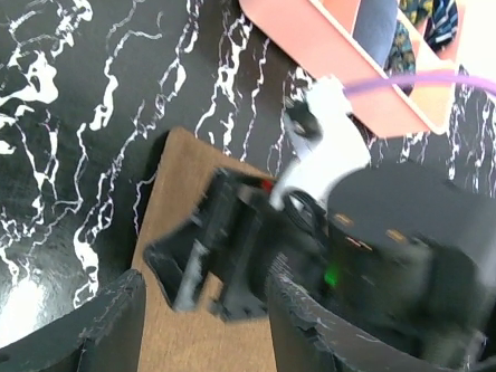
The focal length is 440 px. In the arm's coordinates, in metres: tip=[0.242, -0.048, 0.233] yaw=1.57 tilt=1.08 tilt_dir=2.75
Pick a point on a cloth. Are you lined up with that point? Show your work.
Cloth: at (375, 22)
Spot straight below the gripper: (39, 269)
Offset right in the image ≈ 0.320 m
Offset up in the image ≈ 0.271 m
Image right, in the arm's axes = (cos(yaw), sin(yaw)) = (cos(1.57), sin(1.57)) = (0.001, 1.000)
Image up, in the arm's axes = (-sin(yaw), cos(yaw)) = (-1.000, 0.001)
Move = offset right · image right + offset up · image up = 0.320 · (0.001, 1.000) + 0.271 · (-1.000, 0.001) = (-0.271, 0.320) m
Target = tip + move = (0.242, -0.048) + (-0.271, 0.320) = (-0.029, 0.272) m
Distance to move = √((-0.271)² + 0.320²) = 0.419 m
Lined up (within 0.02 m)? 0.419 ≥ 0.02, so no
